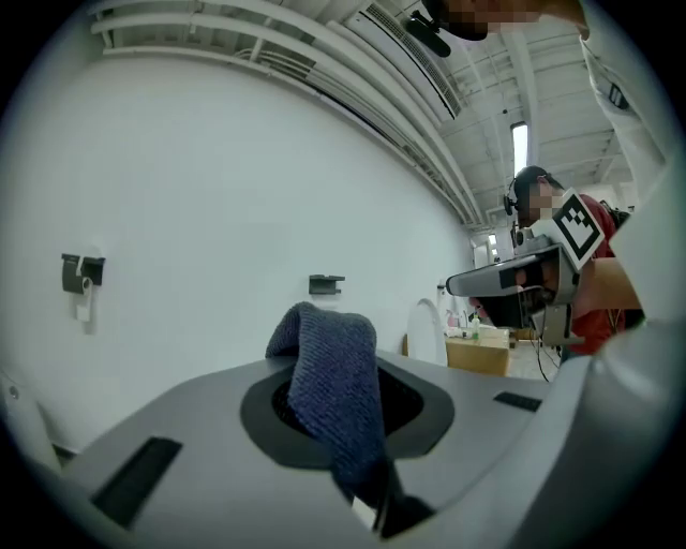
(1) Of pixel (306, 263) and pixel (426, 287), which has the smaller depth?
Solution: pixel (306, 263)
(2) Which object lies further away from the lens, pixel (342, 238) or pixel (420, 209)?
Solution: pixel (420, 209)
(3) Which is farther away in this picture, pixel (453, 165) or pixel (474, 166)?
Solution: pixel (474, 166)
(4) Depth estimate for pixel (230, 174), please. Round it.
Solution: 0.6 meters
